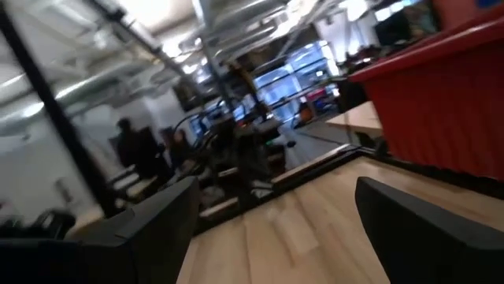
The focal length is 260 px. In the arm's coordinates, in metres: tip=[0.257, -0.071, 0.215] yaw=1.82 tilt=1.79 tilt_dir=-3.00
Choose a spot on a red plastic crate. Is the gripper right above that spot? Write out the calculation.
Red plastic crate: at (435, 87)
Going straight down, the gripper lands: below the picture
Error right in the picture ≈ 0.251 m
Error up in the picture ≈ 0.259 m
Picture right, in the arm's axes = (cos(yaw), sin(yaw)) = (cos(1.82), sin(1.82)) = (-0.247, 0.969)
Picture up, in the arm's axes = (-sin(yaw), cos(yaw)) = (-0.969, -0.247)
Move = error right · picture right + error up · picture up = 0.251 · (-0.247, 0.969) + 0.259 · (-0.969, -0.247) = (-0.313, 0.179) m
Target = tip + move = (0.257, -0.071) + (-0.313, 0.179) = (-0.056, 0.108) m
Distance to move = √((-0.313)² + 0.179²) = 0.361 m
Lined up (within 0.02 m)? 0.361 ≥ 0.02, so no
